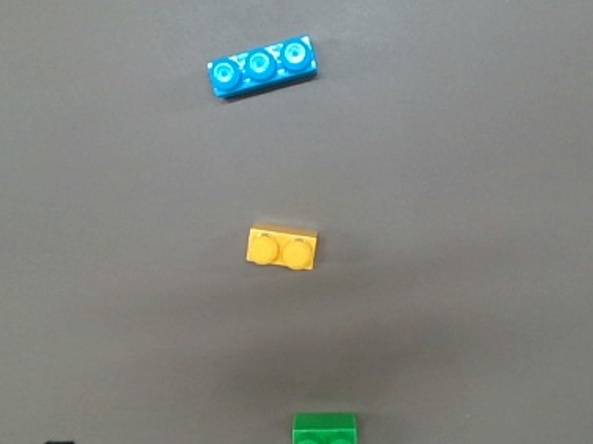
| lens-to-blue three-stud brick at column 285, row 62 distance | 53.2 centimeters. |
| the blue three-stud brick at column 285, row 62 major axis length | 9.2 centimeters. |
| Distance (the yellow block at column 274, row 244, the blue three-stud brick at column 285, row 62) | 16.3 centimeters. |
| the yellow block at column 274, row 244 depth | 56.2 centimeters. |
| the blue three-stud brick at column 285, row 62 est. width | 3.4 centimeters. |
